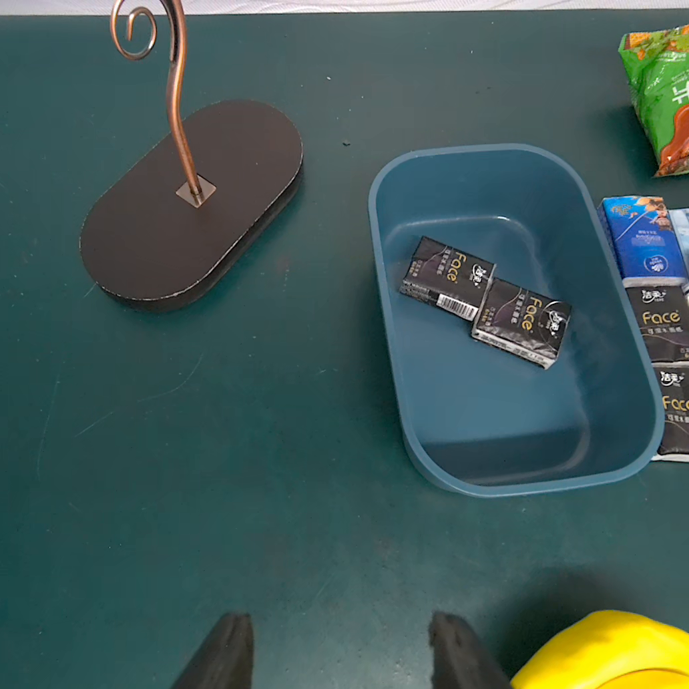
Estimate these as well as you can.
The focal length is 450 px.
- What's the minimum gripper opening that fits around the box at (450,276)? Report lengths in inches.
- 2.4 inches
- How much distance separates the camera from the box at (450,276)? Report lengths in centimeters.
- 34.7 centimeters
